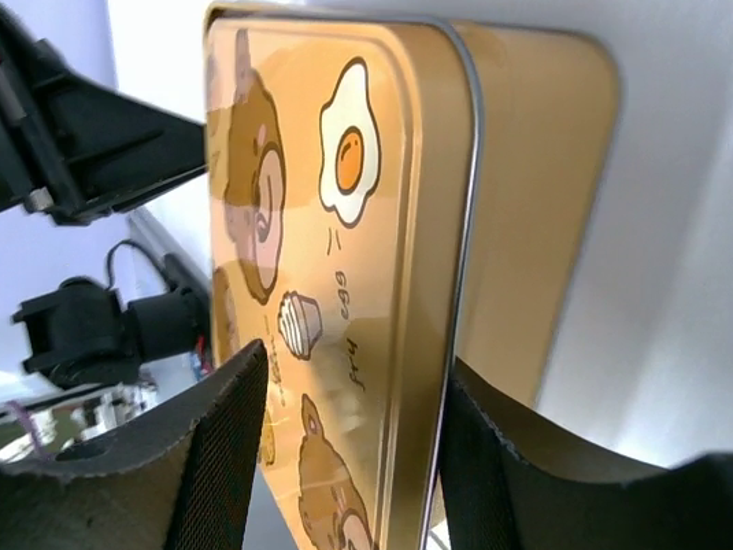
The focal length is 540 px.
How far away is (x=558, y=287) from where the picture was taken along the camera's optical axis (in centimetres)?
17.0

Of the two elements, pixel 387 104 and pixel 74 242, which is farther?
pixel 74 242

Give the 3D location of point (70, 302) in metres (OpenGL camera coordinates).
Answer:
(-0.256, -0.024, -0.455)

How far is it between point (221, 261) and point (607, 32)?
169mm

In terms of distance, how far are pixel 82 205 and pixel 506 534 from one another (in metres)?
0.257

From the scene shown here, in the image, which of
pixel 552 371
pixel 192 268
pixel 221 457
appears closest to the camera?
pixel 221 457

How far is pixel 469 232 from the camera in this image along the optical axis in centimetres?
11.0

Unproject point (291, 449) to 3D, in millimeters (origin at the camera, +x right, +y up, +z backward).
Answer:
(-26, -60, -184)

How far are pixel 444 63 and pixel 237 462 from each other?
87 mm

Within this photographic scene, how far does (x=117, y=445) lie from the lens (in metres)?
0.076

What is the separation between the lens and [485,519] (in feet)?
0.267

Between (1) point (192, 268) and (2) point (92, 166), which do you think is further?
(1) point (192, 268)

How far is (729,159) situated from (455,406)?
9.2 centimetres

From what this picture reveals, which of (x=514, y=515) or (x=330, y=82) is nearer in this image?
(x=514, y=515)

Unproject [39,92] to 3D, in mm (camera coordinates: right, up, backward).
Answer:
(-157, 87, -253)

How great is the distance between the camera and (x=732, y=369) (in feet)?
0.458

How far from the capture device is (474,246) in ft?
0.428

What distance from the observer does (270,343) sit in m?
0.188

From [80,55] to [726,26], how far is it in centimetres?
71.3

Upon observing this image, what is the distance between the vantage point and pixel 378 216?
111 millimetres

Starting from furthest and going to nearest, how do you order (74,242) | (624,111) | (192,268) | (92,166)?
(74,242), (192,268), (92,166), (624,111)

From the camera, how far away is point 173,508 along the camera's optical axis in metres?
0.069

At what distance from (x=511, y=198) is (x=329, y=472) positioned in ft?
0.303
